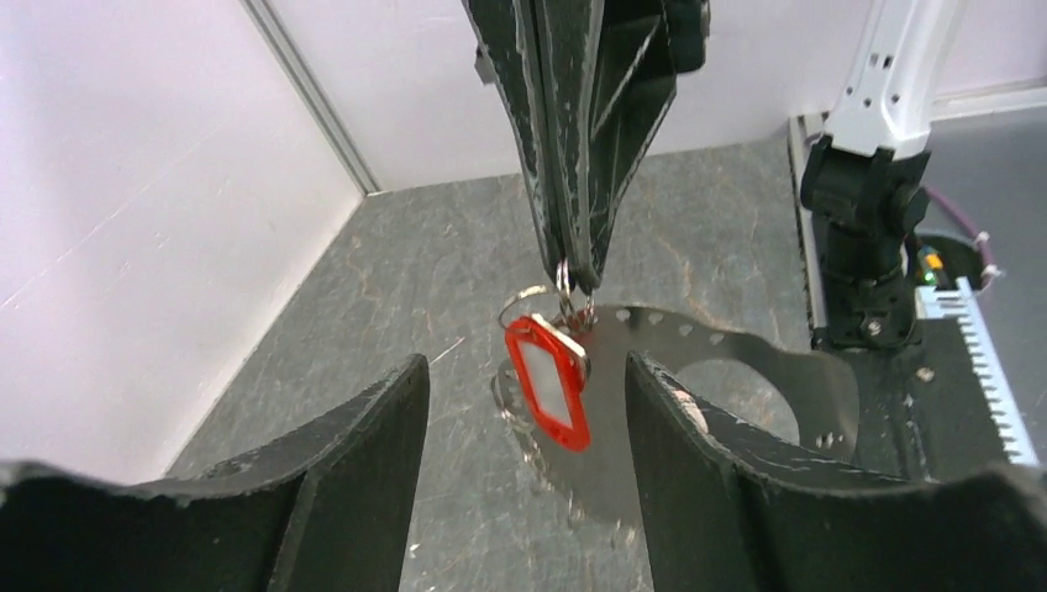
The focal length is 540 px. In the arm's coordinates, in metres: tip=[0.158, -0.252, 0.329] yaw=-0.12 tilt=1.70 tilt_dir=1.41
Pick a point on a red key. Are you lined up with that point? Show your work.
Red key: at (547, 380)
Where the gripper would land if lowered vertically: (524, 364)
Offset right in the image ≈ 0.006 m
Offset up in the image ≈ -0.007 m
Image right, in the arm's axes = (cos(yaw), sin(yaw)) = (cos(-0.12), sin(-0.12)) = (0.993, -0.120)
Image up, in the arm's axes = (-sin(yaw), cos(yaw)) = (0.120, 0.993)
Move = offset right × image right + offset up × image up = 0.006 × (0.993, -0.120) + (-0.007) × (0.120, 0.993) = (0.005, -0.008) m
Target = tip + move = (0.158, -0.252) + (0.005, -0.008) = (0.163, -0.260) m
Distance to move = √(0.005² + (-0.008)²) = 0.009 m
Lined up (within 0.02 m)? 0.009 < 0.02, so yes
